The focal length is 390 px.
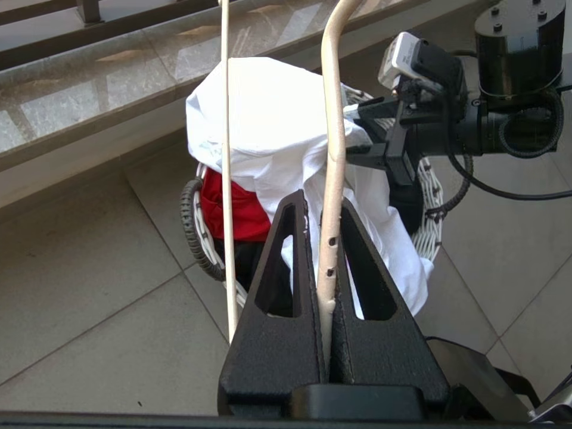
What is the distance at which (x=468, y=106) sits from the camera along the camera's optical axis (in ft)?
1.096

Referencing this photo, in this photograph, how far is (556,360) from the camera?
1.117 metres

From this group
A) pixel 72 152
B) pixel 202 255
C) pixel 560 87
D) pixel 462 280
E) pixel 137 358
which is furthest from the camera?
pixel 462 280

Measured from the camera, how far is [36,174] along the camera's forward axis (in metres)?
0.588

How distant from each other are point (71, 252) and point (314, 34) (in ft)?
1.924

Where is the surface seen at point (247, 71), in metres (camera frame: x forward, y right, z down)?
(0.445, -0.044, -0.164)

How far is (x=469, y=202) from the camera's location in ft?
3.598

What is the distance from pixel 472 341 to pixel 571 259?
0.498 meters

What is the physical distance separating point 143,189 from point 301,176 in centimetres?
45.8

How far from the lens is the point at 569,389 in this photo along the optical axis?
62.7cm

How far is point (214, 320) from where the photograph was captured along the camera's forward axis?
774mm

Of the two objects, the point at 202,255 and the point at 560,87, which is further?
the point at 202,255

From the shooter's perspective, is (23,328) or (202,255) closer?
(202,255)

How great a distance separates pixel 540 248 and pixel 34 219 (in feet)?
4.332

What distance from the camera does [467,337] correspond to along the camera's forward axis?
100.5 centimetres

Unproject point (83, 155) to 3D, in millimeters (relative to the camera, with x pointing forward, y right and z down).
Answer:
(615, -326, -94)

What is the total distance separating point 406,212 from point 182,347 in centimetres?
48.6

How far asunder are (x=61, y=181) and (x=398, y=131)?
0.581m

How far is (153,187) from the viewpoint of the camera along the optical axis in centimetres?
77.8

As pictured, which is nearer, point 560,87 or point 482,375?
point 560,87

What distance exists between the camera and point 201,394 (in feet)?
2.420

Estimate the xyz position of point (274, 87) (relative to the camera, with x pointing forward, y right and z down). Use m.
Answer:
(0.434, -0.013, -0.142)

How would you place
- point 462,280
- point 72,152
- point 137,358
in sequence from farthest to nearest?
1. point 462,280
2. point 137,358
3. point 72,152
